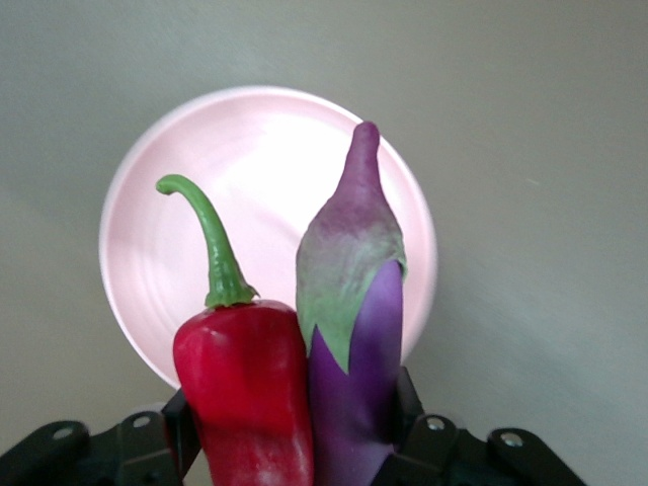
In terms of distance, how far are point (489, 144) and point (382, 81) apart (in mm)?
79

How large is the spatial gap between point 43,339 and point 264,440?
0.767 feet

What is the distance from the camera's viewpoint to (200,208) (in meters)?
0.13

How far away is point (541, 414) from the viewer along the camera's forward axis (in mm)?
269

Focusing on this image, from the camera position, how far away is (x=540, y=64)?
0.24 metres

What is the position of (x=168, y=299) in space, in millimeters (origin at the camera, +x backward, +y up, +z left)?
(-257, -34, 104)

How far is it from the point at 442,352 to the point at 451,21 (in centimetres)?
21.2

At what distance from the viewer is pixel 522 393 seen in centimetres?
26.8

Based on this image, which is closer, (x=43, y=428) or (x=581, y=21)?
(x=43, y=428)

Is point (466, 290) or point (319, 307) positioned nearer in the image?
point (319, 307)

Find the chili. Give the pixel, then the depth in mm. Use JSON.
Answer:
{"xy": [243, 384], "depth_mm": 117}

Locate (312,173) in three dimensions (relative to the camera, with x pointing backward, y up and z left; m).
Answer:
(-0.244, 0.046, 0.009)

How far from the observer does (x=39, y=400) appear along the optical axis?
277mm

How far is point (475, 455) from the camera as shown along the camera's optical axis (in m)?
0.10

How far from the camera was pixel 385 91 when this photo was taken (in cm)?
24.5

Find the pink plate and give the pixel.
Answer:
[203,181]

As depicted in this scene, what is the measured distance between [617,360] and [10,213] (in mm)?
421

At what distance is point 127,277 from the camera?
9.71 inches
